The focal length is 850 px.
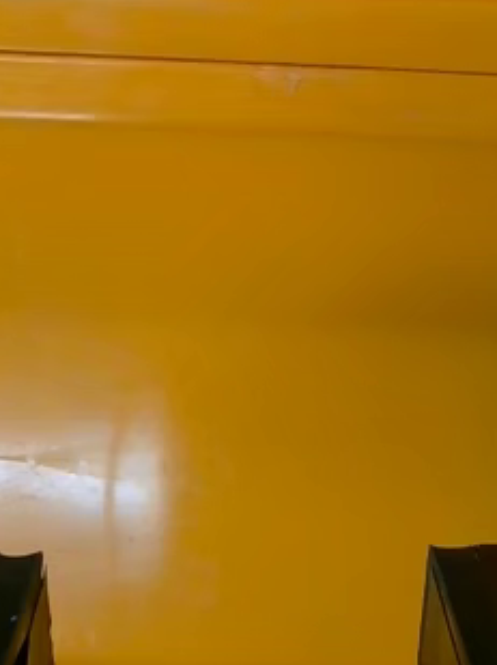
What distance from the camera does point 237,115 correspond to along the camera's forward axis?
185 millimetres

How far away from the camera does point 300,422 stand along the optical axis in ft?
0.985

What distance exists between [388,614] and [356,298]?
0.436 ft

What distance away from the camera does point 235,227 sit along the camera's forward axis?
0.870 feet

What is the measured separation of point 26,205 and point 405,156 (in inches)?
4.67

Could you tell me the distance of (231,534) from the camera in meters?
0.324

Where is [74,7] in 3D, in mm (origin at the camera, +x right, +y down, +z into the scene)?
(-38, -70, 174)

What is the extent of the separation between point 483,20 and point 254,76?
0.166ft

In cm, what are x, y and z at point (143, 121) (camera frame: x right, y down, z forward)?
(-2.4, -4.8, 18.6)

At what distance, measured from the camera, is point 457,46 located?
176mm

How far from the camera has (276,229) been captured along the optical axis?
0.871 ft

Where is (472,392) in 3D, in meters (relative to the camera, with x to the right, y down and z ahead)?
(0.076, 0.019, 0.294)

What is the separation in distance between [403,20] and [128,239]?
0.407ft

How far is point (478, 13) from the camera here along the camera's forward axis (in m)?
0.173

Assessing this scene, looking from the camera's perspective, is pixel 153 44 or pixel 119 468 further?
pixel 119 468

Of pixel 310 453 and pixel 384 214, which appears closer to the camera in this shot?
pixel 384 214

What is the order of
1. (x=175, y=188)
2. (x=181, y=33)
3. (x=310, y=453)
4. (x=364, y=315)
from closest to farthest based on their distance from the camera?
(x=181, y=33), (x=175, y=188), (x=364, y=315), (x=310, y=453)

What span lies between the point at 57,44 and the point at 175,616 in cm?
23.5

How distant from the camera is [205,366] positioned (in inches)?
11.42

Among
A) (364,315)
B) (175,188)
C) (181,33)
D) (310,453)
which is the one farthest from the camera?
(310,453)

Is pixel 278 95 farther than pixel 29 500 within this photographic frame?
No

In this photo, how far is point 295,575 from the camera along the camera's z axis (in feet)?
1.090

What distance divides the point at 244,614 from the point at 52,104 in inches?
8.84
